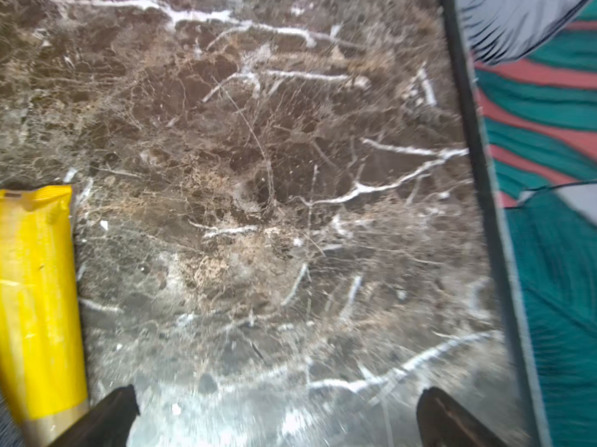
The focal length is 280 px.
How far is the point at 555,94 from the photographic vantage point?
0.317 metres

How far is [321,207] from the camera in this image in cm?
27.7

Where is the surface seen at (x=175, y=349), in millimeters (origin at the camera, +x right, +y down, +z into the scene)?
(-106, 101, 229)

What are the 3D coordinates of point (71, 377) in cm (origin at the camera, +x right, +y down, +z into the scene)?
(-17.1, 10.8, 19.3)

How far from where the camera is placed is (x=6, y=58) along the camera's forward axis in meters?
0.230

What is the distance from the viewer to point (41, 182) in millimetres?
223

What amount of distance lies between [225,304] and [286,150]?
146 mm

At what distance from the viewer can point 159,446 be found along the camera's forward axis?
0.216m

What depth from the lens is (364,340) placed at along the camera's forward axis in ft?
0.881

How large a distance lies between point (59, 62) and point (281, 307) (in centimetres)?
28.3

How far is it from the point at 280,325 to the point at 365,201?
139mm

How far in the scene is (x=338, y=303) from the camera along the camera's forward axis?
0.878 ft

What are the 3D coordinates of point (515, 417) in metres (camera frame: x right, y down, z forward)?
(0.215, 0.181, 0.293)

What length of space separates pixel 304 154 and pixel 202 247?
12.8cm

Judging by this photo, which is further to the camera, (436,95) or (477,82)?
(477,82)

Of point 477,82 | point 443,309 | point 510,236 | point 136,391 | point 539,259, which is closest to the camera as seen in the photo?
point 136,391

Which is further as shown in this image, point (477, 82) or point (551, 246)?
point (477, 82)

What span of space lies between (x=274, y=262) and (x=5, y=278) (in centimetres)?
20.1

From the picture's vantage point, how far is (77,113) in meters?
0.237

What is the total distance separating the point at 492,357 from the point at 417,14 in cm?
34.5

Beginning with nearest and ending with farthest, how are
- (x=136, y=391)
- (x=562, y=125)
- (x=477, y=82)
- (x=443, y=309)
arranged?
1. (x=136, y=391)
2. (x=443, y=309)
3. (x=562, y=125)
4. (x=477, y=82)

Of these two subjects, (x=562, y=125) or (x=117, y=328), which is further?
(x=562, y=125)

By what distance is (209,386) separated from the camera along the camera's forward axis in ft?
0.758
